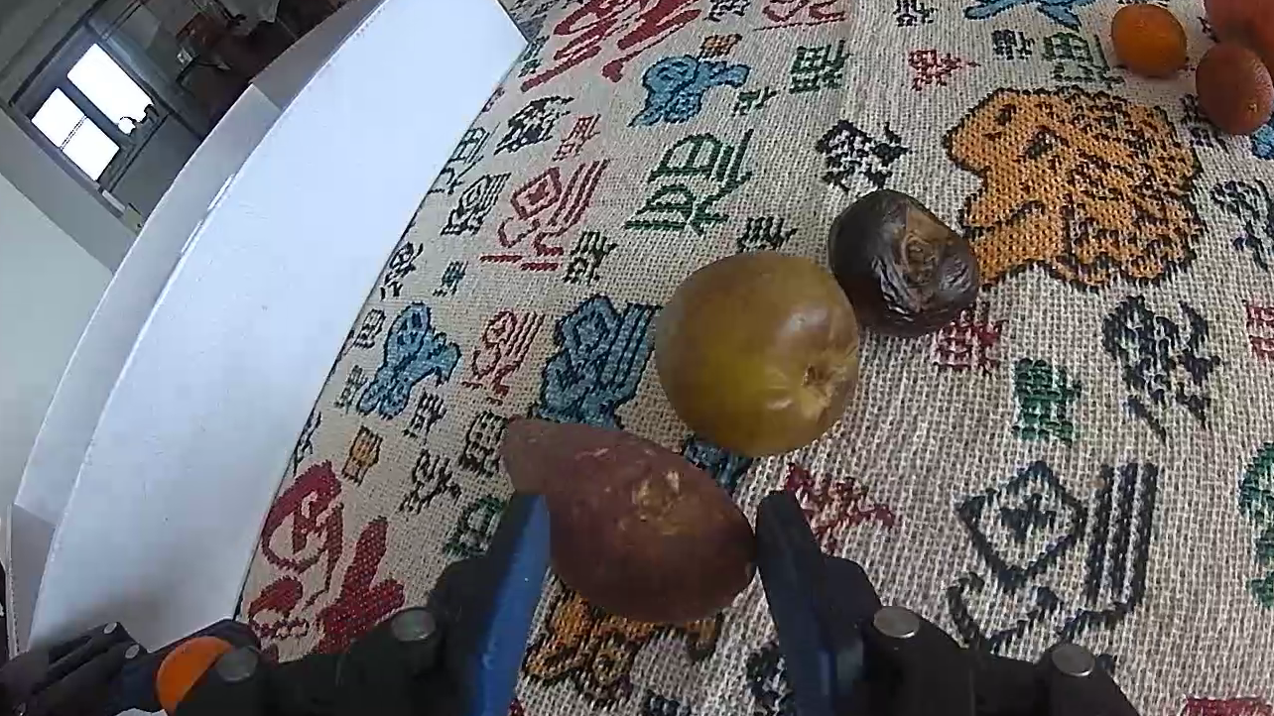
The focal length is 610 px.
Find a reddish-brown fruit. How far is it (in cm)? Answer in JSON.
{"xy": [649, 539], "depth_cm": 11.7}
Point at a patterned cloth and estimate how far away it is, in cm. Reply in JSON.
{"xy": [1162, 455], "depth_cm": 10.3}
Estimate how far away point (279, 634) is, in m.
0.20
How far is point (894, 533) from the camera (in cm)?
12.9
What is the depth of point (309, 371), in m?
0.27
